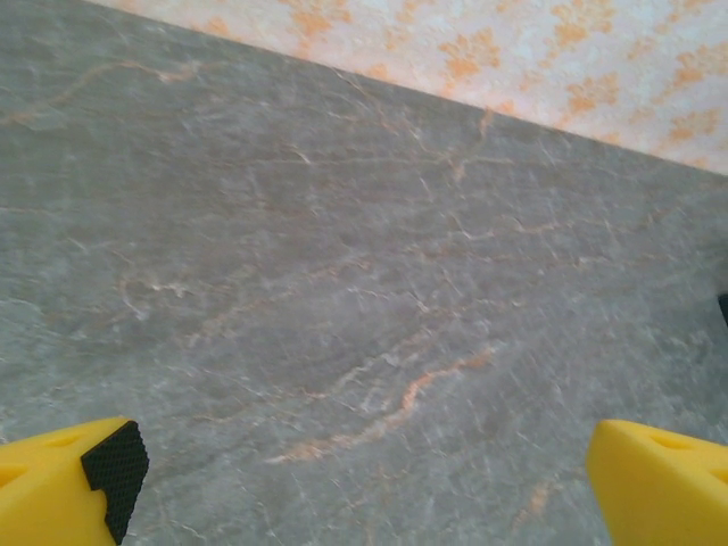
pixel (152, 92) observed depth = 0.32 meters
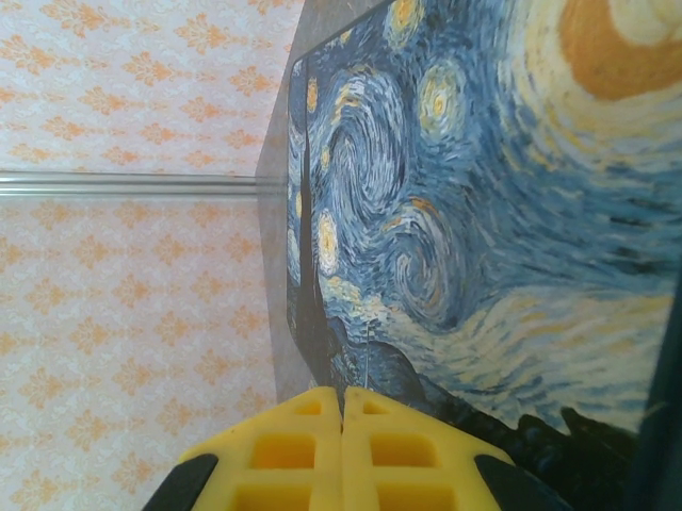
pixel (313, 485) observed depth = 0.06 meters
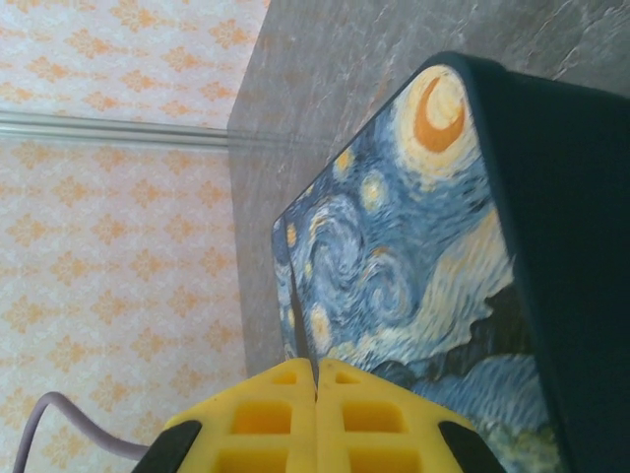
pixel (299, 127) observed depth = 0.40 meters
